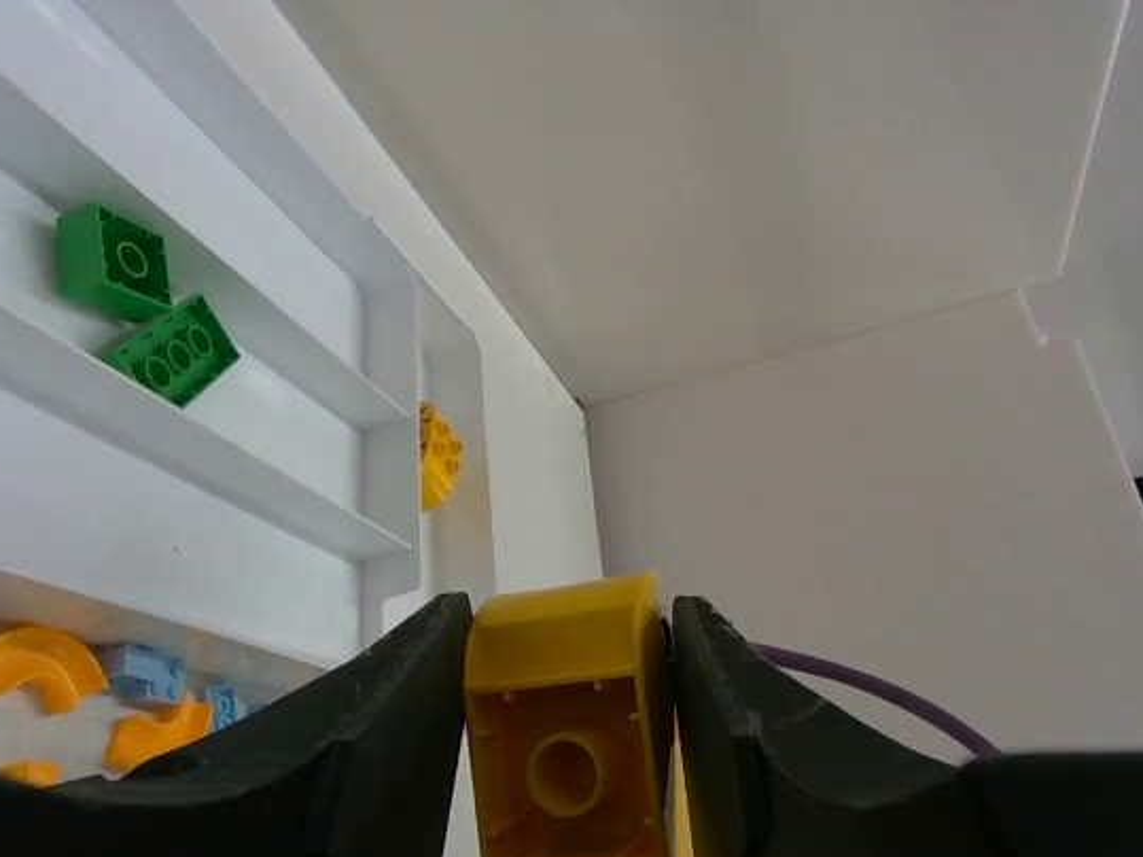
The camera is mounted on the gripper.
Moving the green lego at pixel [113, 259] toward the yellow lego at pixel [565, 667]: is that a move to the left or to the right in this view? right
Tell me whether the green lego at pixel [113, 259] needs to go down or up in the image to reach the yellow lego at pixel [565, 667]. down
Which way, closer to the camera or farther from it, must the green lego at pixel [113, 259] be carried to arrive at the yellow lego at pixel [565, 667]? closer
Quick check: is the green lego at pixel [113, 259] narrow enough for fingers that open to 8.4 centimeters? Write 1 for yes and 0 for no. 1
